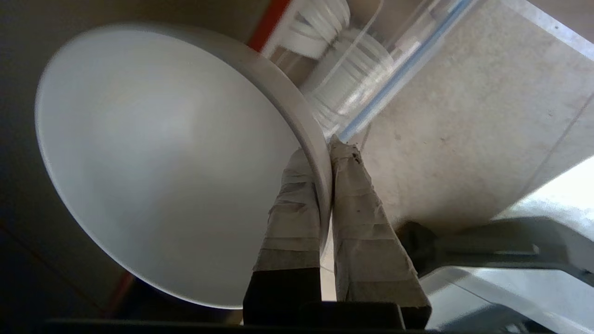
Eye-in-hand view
Question: What is the depth value of the dish near (158,158)? Reply in plain English.
Answer: Roughly 143 mm from the viewpoint.

Question: how far the spot at pixel (154,129) from the dish near (158,158)
Reply in plain English.
Answer: Looks like 15 mm.

Question: From the camera's point of view, is the spot at pixel (253,200) more than 100 mm away?
Answer: Yes.

Question: Does the camera see the spot at pixel (526,56) from a shorter distance than the spot at pixel (154,129)?
Answer: No.

Question: Distance of the spot at pixel (126,153) from the lens? Reply in plain English.
Answer: Around 136 mm.

Question: am i right that the spot at pixel (548,158) is further from camera than the spot at pixel (265,125)
Answer: Yes.

Question: please estimate depth for the spot at pixel (521,54)
Reply in plain English.
Answer: Around 488 mm.

